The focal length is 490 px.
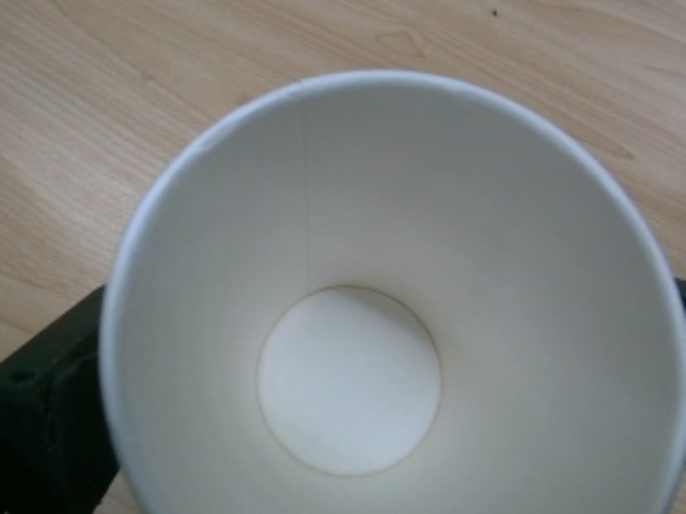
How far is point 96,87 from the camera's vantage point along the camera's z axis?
17.8cm

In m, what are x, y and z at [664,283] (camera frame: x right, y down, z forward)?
(0.045, 0.004, 0.067)

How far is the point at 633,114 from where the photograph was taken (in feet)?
0.639

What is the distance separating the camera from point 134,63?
18.2cm

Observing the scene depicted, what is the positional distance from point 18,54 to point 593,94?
0.734 ft

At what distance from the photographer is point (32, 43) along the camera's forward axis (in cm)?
18.2

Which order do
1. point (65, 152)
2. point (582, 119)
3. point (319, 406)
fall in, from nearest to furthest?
point (319, 406) < point (65, 152) < point (582, 119)

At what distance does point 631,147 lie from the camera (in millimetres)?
189

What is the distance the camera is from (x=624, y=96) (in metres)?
0.197

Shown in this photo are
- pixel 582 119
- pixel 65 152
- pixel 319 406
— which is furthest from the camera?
pixel 582 119

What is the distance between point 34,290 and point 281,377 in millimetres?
84

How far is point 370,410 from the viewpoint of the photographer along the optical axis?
0.455ft

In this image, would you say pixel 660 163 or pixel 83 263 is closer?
pixel 83 263

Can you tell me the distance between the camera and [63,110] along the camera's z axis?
0.174m

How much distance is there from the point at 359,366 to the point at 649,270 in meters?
0.090

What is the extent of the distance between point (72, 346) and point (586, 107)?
20.0 cm

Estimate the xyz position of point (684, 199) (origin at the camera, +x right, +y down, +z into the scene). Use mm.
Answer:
(131, -22, 183)

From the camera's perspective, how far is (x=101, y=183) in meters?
0.166

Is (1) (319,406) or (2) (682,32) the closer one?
(1) (319,406)

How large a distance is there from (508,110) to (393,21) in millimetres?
148

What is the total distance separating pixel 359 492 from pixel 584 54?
0.636 feet

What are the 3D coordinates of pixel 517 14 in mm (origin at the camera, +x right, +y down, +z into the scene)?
(75, -104, 206)

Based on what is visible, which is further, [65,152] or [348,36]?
[348,36]
